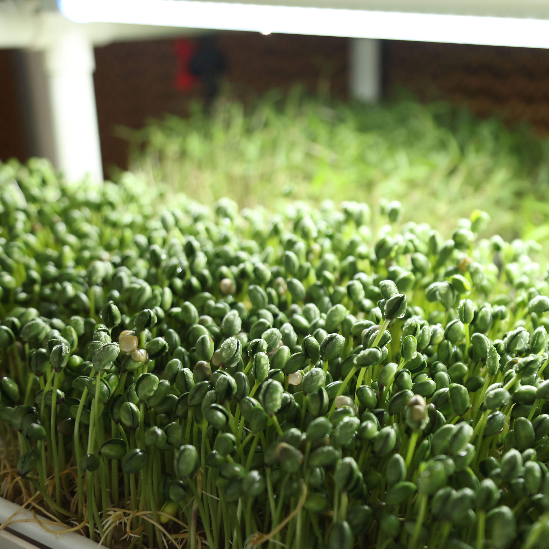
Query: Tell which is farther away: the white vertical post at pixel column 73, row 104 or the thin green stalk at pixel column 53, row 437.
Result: white vertical post
